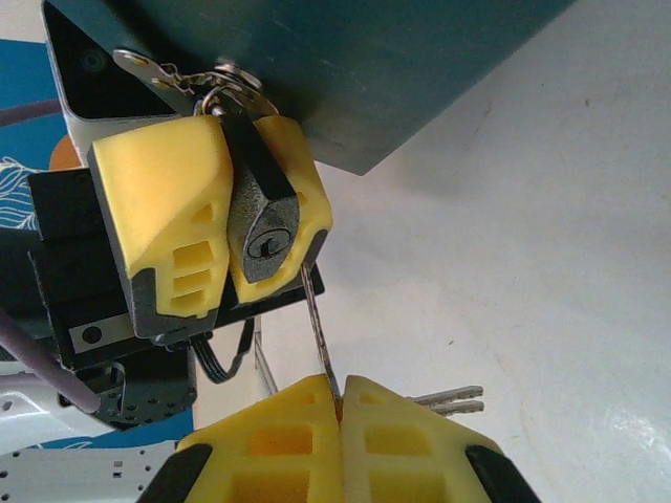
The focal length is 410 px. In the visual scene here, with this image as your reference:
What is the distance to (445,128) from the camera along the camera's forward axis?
0.187 m

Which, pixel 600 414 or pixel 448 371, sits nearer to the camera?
pixel 600 414

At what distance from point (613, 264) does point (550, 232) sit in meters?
0.023

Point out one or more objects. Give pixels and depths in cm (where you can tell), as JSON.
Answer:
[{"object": "dark tin", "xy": [346, 73]}, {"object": "key", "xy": [317, 326]}, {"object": "white table", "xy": [545, 263], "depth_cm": 13.7}]

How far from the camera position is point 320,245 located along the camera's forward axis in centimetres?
12.6

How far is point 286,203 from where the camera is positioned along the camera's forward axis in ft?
0.290

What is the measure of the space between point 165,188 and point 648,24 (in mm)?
125

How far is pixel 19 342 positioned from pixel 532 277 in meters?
0.174

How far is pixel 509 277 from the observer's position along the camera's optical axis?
6.02 inches

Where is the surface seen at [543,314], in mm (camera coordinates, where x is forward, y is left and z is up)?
(138, -72, -22)

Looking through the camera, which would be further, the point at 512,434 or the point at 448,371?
the point at 448,371

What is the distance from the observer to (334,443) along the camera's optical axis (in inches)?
2.53

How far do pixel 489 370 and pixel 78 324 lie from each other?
0.509 feet

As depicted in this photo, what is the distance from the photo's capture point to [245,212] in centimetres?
9.0

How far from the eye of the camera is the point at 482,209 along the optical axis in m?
0.165

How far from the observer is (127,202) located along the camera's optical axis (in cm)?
9.1

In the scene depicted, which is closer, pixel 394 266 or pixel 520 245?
pixel 520 245

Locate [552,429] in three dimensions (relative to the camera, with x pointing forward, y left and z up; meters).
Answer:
(0.137, -0.074, -0.060)
